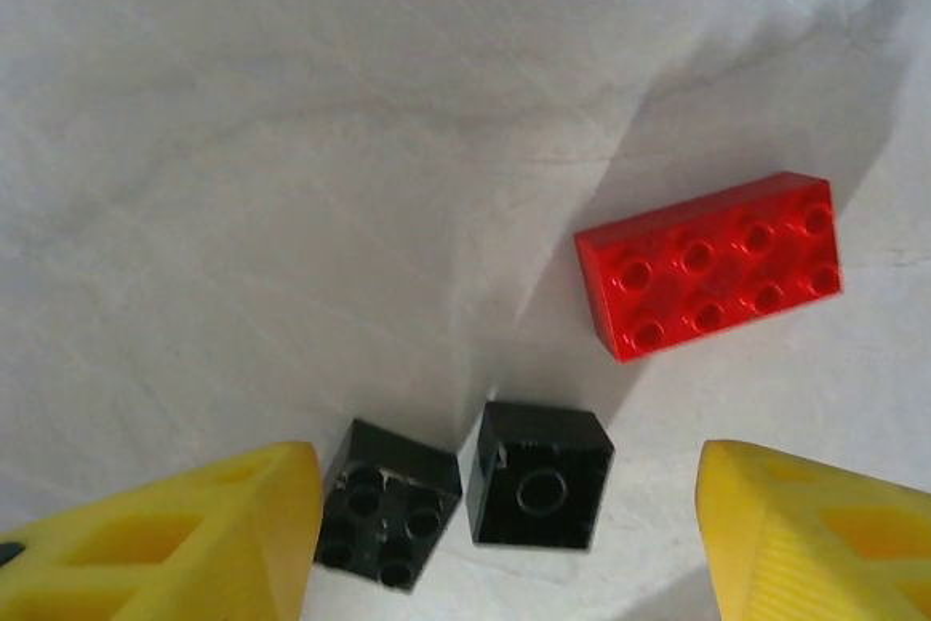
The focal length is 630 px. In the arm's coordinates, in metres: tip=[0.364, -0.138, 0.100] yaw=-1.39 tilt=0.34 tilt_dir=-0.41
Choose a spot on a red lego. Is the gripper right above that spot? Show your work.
Red lego: pixel (712, 263)
Spot straight below the gripper: (449, 319)
Gap right in the picture ≈ 0.062 m
Gap up in the picture ≈ 0.018 m
Picture right, in the arm's axes = (cos(yaw), sin(yaw)) = (cos(-1.39), sin(-1.39)) = (0.180, -0.984)
Picture up, in the arm's axes = (-sin(yaw), cos(yaw)) = (0.984, 0.180)
Move = gap right * picture right + gap up * picture up = 0.062 * (0.180, -0.984) + 0.018 * (0.984, 0.180) = (0.029, -0.058) m
Goal = tip + move = (0.364, -0.138) + (0.029, -0.058) = (0.393, -0.196) m
Distance to move = sqrt(0.029^2 + (-0.058)^2) = 0.065 m
Lined up (within 0.02 m)? 0.065 >= 0.02, so no
